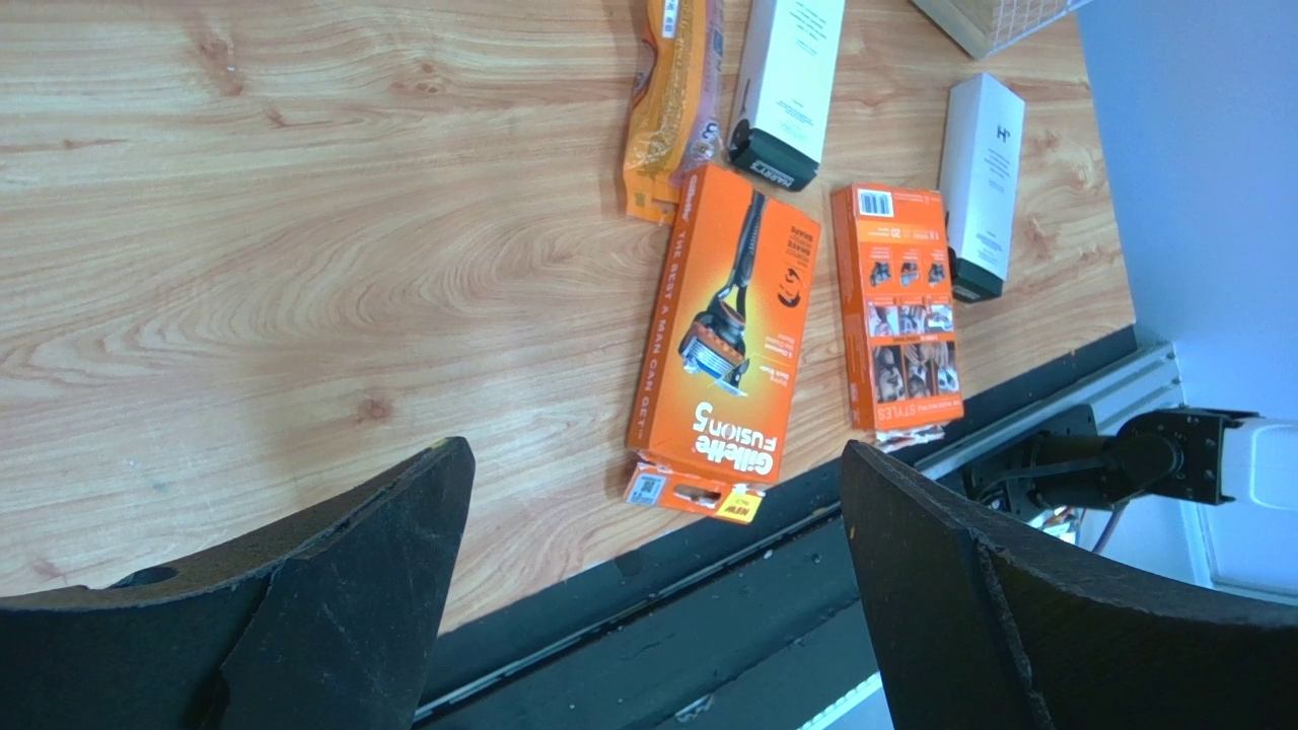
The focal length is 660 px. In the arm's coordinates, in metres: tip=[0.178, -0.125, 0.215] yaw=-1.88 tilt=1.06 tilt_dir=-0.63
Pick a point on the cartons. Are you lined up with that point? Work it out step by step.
Cartons: at (728, 343)
Where the gripper would land if it went straight down: (448, 443)
Offset right in the image ~ 0.156 m
Offset up in the image ~ 0.061 m
Image right, in the arm's axes = (cos(yaw), sin(yaw)) = (cos(-1.88), sin(-1.88)) = (-0.304, -0.953)
Image up, in the arm's axes = (-sin(yaw), cos(yaw)) = (0.953, -0.304)
Move = offset right * image right + offset up * image up = 0.156 * (-0.304, -0.953) + 0.061 * (0.953, -0.304) = (0.011, -0.167) m
New position = tip + move = (0.178, -0.125) + (0.011, -0.167) = (0.189, -0.292) m
Length of the move = sqrt(0.011**2 + (-0.167)**2) = 0.167 m
Lined up (within 0.02 m)? 0.167 >= 0.02, so no
